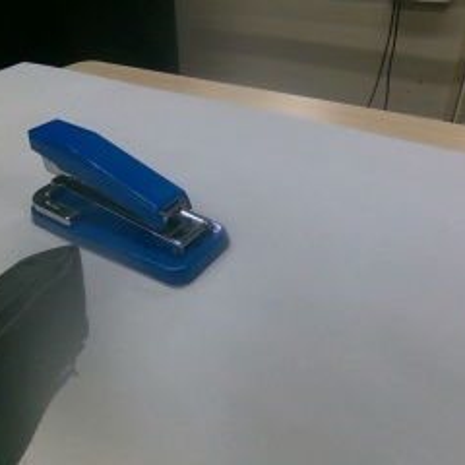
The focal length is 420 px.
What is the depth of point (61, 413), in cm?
17.0
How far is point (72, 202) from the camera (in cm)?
26.1
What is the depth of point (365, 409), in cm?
16.5
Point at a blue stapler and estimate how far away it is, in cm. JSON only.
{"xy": [111, 206], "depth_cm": 24.5}
